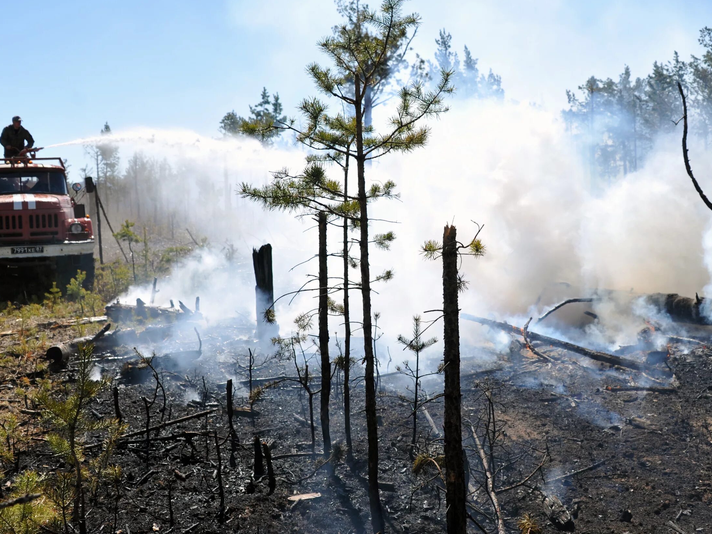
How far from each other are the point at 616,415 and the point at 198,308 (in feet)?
41.8

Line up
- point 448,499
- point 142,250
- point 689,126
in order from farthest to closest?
point 689,126
point 142,250
point 448,499

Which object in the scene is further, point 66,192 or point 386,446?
point 66,192

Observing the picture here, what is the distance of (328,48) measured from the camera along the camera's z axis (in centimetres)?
763

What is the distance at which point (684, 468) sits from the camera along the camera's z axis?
334 inches

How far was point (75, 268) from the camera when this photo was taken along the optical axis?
1782 cm

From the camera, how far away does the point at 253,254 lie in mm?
15293

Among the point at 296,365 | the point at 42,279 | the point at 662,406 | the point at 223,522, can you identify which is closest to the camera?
the point at 223,522

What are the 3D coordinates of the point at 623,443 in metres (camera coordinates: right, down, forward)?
(4.57, 3.00, 9.39)

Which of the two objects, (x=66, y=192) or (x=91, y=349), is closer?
(x=91, y=349)

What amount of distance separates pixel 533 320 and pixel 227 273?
537 inches

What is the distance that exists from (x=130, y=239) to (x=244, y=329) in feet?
38.6

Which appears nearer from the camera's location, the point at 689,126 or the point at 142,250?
the point at 142,250

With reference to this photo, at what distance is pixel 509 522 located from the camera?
7444mm

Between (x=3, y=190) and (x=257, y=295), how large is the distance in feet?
29.0

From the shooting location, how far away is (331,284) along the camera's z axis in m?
12.0

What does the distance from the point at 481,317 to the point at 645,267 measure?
8.70m

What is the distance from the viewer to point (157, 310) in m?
16.2

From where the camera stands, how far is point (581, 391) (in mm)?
11698

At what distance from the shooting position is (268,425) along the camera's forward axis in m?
10.5

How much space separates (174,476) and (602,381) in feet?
28.9

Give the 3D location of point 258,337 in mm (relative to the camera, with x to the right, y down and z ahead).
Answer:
(-2503, 1839, 14900)

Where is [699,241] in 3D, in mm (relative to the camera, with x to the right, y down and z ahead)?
(14201, -1048, 22369)
